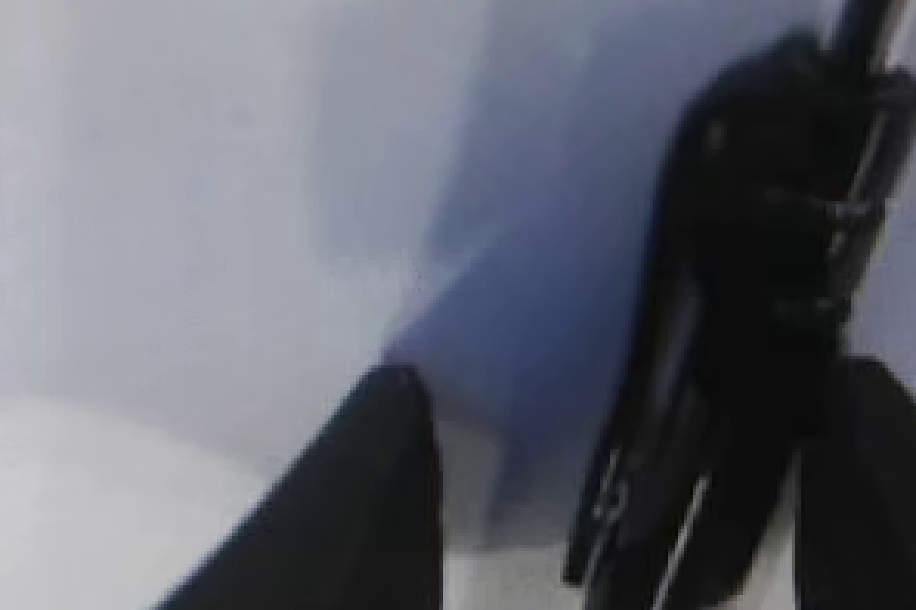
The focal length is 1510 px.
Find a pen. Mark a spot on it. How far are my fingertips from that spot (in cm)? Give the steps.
Where the fingertips would meet: at (609, 409), depth ≈ 12.1 cm
Pen: at (787, 156), depth ≈ 10.5 cm
Ahead = object depth - fingertip depth = 10.5 - 12.1 = -1.6 cm
Right of the fingertips ≈ 1.2 cm
Down from the fingertips ≈ -2.1 cm
Distance = sqrt(ahead^2 + right^2 + down^2) = sqrt((-1.6)^2 + 1.2^2 + (-2.1)^2) = 2.9 cm
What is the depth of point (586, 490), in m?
0.123
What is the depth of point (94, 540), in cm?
12.6
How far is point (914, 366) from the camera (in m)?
0.119
